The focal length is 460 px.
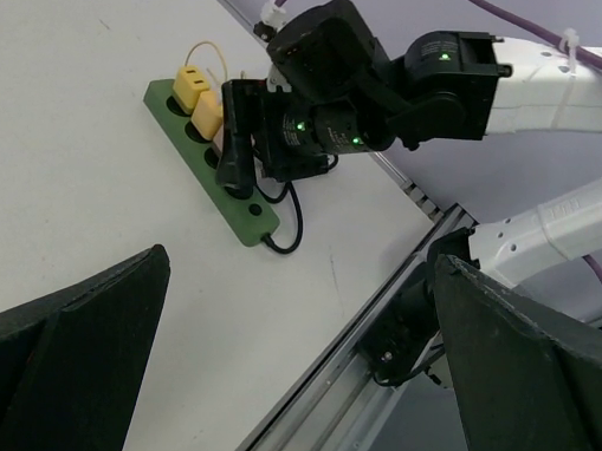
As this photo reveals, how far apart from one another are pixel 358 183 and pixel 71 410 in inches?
25.67

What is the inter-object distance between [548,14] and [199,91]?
0.48 m

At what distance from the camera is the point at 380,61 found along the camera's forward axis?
0.34 metres

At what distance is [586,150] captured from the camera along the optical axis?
2.150 ft

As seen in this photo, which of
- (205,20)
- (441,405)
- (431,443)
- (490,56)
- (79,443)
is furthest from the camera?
(205,20)

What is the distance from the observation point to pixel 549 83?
310 mm

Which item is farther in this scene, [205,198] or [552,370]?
[205,198]

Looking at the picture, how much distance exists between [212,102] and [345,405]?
376mm

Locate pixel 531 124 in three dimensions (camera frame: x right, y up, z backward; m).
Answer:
(0.170, 0.075, -0.331)

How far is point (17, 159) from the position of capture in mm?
480

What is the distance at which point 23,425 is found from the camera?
8.1 centimetres

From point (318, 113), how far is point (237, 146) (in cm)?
9.9

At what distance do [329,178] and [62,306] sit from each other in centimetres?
61.1

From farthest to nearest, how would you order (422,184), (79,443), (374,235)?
1. (422,184)
2. (374,235)
3. (79,443)

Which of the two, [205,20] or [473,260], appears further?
[205,20]

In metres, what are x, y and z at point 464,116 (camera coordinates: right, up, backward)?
(0.116, 0.078, -0.321)

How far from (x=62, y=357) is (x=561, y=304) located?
858 millimetres

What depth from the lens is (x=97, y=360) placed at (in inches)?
4.20

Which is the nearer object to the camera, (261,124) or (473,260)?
(261,124)

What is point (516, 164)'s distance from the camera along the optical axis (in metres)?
0.72

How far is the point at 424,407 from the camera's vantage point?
54.6 cm

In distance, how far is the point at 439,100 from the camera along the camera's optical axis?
1.032 feet

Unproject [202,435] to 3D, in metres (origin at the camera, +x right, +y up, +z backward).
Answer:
(-0.087, -0.187, -0.422)
